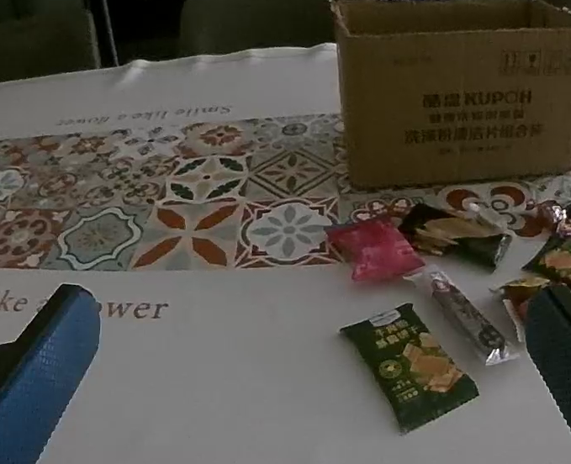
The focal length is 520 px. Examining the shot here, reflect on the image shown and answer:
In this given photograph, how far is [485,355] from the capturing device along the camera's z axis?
297mm

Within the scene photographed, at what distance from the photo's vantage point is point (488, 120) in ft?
1.395

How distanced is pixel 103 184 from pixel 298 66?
389 millimetres

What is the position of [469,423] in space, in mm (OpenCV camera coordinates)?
(104, 116, 276)

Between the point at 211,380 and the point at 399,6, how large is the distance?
41.1 cm

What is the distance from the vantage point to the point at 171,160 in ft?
1.885

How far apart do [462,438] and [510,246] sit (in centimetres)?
18.3

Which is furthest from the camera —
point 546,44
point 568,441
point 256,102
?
point 256,102

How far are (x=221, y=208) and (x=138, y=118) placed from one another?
0.282 metres

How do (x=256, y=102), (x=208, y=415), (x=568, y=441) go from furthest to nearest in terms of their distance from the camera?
(x=256, y=102) > (x=208, y=415) > (x=568, y=441)

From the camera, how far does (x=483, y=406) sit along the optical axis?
0.929 ft

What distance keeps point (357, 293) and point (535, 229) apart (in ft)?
0.548

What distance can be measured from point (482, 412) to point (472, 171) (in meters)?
0.251

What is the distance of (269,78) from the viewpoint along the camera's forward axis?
29.59 inches

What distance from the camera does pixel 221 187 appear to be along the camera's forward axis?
0.518 metres

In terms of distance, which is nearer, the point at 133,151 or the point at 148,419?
the point at 148,419

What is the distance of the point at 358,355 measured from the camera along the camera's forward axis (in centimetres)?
33.1

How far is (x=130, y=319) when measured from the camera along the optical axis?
1.233 ft

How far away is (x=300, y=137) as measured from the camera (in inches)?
23.19

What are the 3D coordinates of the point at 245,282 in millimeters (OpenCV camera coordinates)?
(-31, 40, 400)

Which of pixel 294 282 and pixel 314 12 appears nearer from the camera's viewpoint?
pixel 294 282

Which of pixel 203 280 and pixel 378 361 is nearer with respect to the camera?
pixel 378 361

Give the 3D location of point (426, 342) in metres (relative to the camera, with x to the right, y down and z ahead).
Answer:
(0.088, 0.072, 0.317)
